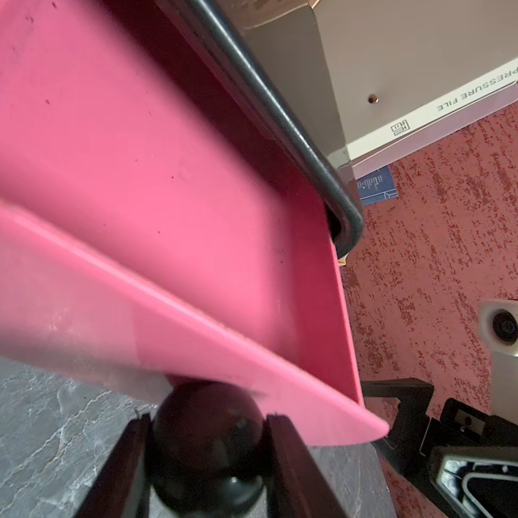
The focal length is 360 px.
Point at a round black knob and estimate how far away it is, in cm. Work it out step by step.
Location: (204, 454)
Endpoints: (147, 450), (264, 460)
Span in pixels = sqrt((264 - 147)^2 + (460 - 450)^2) = 117 px
Real span ≈ 2.6 cm
Depth = focal length * real span / span in pixels = 360 * 2.6 / 117 = 8.0 cm
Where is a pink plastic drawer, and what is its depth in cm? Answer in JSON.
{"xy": [19, 210], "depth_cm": 4.6}
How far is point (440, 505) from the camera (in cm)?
21.1
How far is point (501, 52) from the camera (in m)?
0.260
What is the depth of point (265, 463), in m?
0.080
